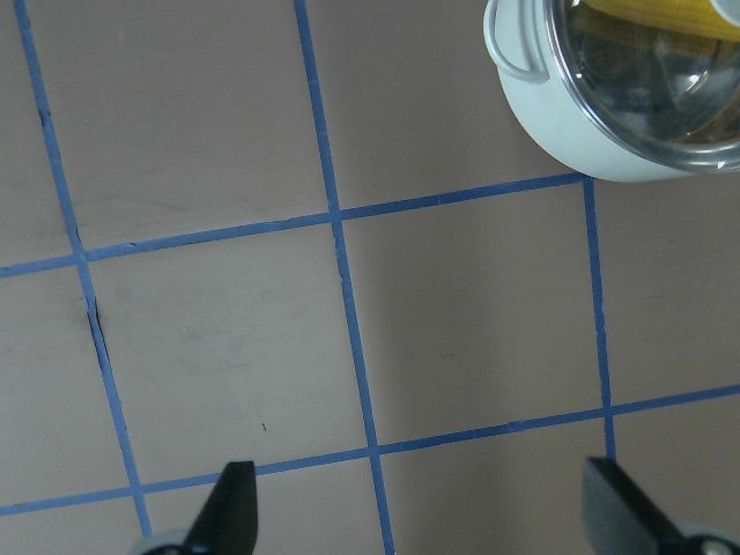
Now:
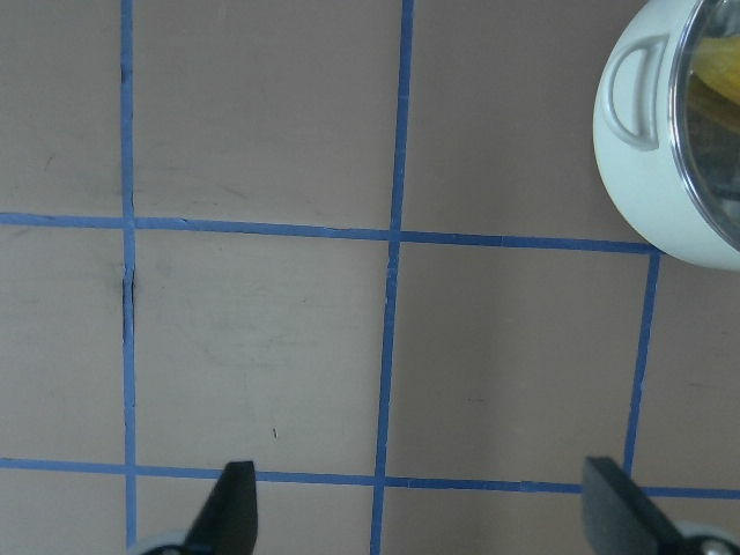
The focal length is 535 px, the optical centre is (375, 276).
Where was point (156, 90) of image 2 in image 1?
[76, 126]
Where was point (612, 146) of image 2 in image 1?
[512, 86]
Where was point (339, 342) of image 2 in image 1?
[305, 329]
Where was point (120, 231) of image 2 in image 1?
[74, 267]
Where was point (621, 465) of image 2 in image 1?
[599, 388]
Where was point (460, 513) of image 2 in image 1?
[457, 465]
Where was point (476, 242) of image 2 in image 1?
[414, 205]
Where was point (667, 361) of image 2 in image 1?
[621, 280]
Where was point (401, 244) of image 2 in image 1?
[343, 223]
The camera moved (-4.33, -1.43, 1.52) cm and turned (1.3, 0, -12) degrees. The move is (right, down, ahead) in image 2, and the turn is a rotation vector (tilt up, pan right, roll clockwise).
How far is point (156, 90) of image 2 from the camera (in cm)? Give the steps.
Same point in image 1: (76, 126)
Lens distortion: small
Corrected for the turn = (76, 126) rotated by (-1.3, 0, 12) degrees = (114, 81)
Shift in x = 114 - 156 = -42 px
Pixels from centre = 114 - 375 = -261 px
Depth = (focal length · move right - pixels from centre · move ahead) / shift = (535 · (-4.33) - (-261) · 1.52) / (-42) = (-2316.55 - (-396.72)) / (-42) = -1919.83 / (-42) = 45.7 cm
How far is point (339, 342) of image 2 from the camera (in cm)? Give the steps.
Same point in image 1: (305, 329)
Lens distortion: small
Corrected for the turn = (305, 329) rotated by (-1.3, 0, 12) degrees = (294, 325)
Shift in x = 294 - 339 = -45 px
Pixels from centre = 294 - 375 = -81 px
Depth = (focal length · move right - pixels from centre · move ahead) / shift = (535 · (-4.33) - (-81) · 1.52) / (-45) = (-2316.55 - (-123.12)) / (-45) = -2193.43 / (-45) = 48.7 cm
